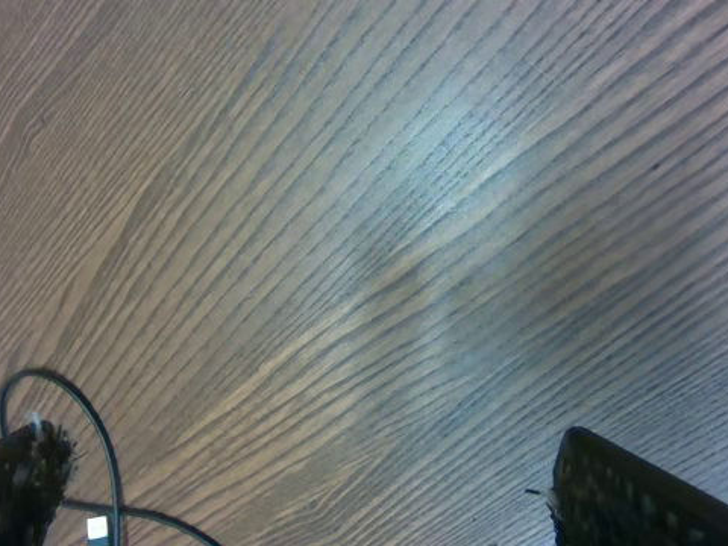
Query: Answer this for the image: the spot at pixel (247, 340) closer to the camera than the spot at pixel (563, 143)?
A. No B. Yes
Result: A.
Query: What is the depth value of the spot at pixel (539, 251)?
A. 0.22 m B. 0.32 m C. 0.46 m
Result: A.
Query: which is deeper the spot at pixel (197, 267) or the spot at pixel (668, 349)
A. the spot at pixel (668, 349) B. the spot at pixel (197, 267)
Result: B.
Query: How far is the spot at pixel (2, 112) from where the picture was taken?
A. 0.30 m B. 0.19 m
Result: A.
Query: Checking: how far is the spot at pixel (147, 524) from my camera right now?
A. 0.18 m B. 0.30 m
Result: B.
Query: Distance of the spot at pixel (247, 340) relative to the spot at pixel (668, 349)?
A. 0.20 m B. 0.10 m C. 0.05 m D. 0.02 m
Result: A.
